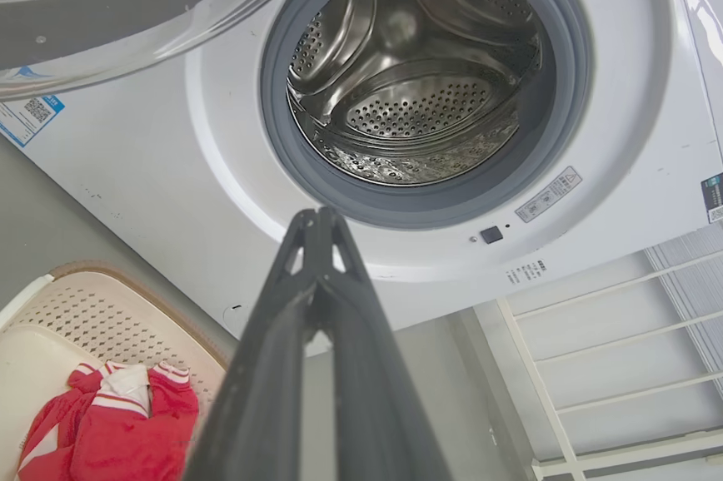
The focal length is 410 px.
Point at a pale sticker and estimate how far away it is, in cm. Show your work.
Pixel: (566, 180)
Edge pixels: (521, 219), (576, 173)
Apparent span = √((576 − 521)² + (219 − 173)²) = 72 px
Actual span ≈ 8.2 cm
Depth = focal length × actual span ÷ apparent span = 410 × 8.2 ÷ 72 = 46.7 cm
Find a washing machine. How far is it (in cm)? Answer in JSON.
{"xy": [541, 84], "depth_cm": 44.3}
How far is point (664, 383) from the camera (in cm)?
155.4
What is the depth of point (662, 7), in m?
0.356
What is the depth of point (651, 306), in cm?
163.3
